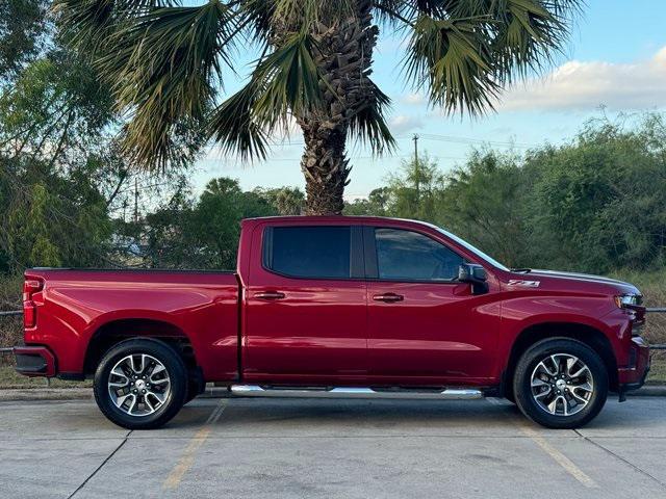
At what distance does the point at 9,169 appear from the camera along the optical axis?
608 inches

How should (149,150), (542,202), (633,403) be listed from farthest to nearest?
(542,202) → (149,150) → (633,403)

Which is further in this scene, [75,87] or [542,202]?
[542,202]

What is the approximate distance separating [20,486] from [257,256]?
10.2ft

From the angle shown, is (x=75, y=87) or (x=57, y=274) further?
(x=75, y=87)

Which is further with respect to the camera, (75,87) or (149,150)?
(75,87)

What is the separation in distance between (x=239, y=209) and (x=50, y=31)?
8.83 meters

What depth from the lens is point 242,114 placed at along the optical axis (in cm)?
1275

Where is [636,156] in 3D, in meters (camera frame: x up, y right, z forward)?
(3.23, 10.53, 30.59)

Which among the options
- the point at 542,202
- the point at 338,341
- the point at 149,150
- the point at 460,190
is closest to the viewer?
the point at 338,341

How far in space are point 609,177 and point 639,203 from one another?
1.69 metres

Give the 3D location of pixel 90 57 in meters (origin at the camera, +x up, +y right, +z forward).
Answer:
(3.22, -4.07, 14.77)

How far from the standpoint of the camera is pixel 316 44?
1178cm

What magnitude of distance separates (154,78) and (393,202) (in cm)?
3505

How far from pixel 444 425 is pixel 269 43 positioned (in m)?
6.99

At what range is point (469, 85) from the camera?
10906 mm

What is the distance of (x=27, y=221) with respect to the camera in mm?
14641

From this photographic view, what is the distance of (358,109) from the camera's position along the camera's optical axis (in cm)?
1238

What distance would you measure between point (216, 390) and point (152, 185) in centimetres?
1215

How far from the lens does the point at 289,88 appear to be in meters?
10.7

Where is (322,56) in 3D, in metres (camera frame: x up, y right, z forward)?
(2.60, -0.15, 11.88)

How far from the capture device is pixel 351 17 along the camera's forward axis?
11766 mm

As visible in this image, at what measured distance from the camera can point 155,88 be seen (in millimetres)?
11523
